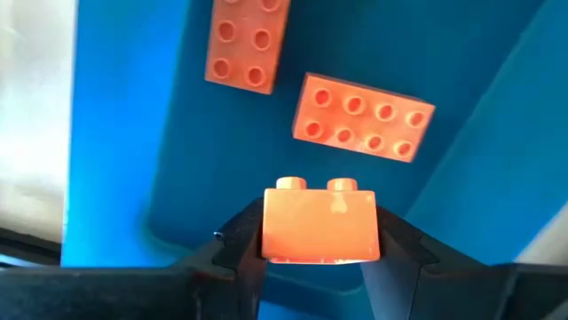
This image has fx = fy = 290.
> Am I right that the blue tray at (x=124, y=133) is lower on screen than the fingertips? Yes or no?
no
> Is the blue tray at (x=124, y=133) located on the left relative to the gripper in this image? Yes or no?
yes
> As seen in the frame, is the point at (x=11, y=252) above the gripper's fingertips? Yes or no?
no
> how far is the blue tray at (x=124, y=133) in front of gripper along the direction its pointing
approximately 3.9 centimeters
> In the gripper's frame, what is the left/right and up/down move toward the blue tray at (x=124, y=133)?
8.9 centimeters to the left and 2.1 centimeters up
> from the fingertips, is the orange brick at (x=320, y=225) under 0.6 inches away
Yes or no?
no
